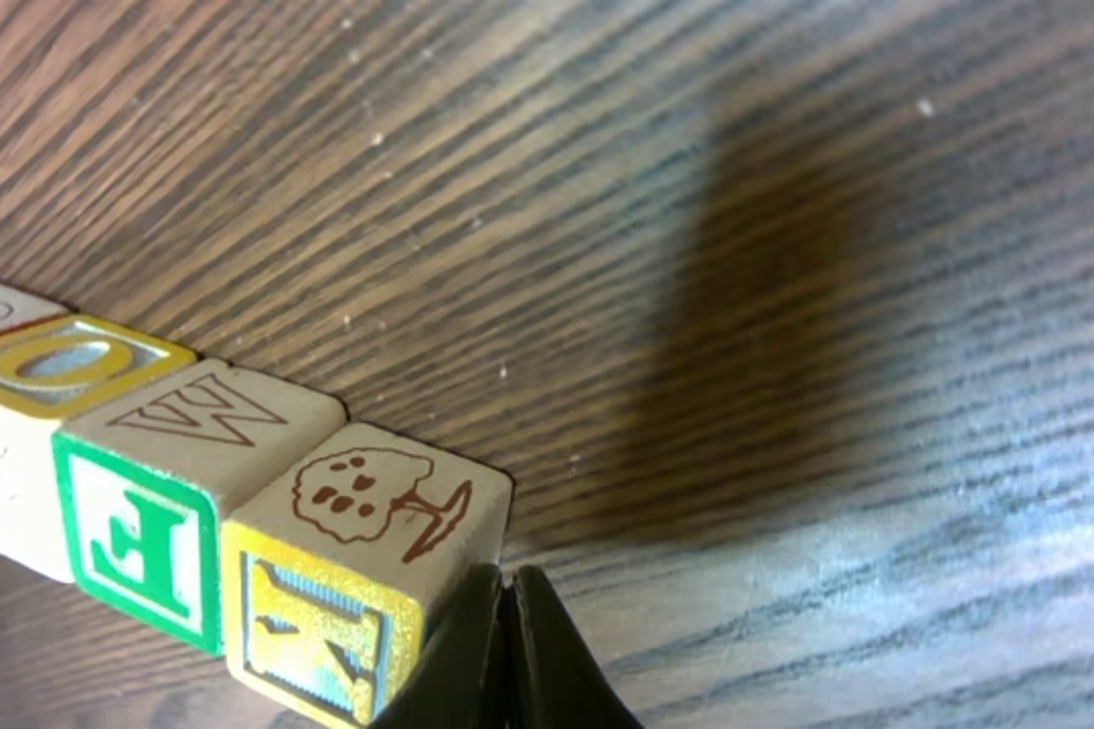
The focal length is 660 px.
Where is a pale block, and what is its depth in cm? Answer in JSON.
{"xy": [175, 452], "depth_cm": 9.0}
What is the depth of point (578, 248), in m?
0.09
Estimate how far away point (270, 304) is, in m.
0.11
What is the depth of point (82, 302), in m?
0.12
